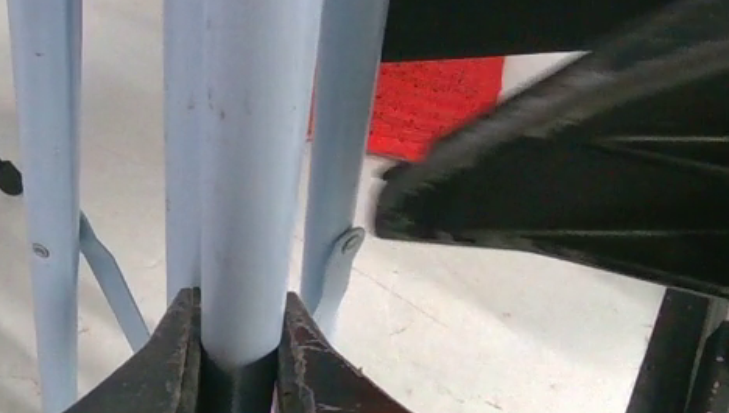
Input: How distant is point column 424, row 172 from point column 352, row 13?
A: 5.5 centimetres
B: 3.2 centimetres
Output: B
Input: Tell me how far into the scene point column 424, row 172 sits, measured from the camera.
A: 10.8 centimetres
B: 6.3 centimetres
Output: A
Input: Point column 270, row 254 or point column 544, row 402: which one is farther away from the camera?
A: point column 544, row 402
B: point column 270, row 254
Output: A
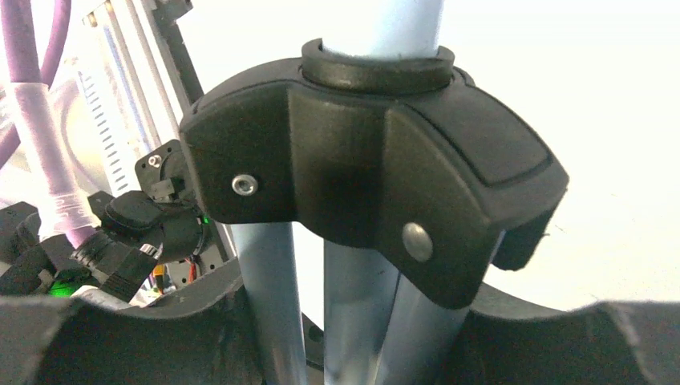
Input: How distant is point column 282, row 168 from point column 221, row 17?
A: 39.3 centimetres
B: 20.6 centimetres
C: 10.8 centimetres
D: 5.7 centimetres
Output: A
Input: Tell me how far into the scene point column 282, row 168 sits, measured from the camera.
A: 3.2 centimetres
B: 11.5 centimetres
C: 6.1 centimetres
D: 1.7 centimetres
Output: C
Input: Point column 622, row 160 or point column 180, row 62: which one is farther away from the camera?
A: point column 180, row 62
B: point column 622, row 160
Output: A
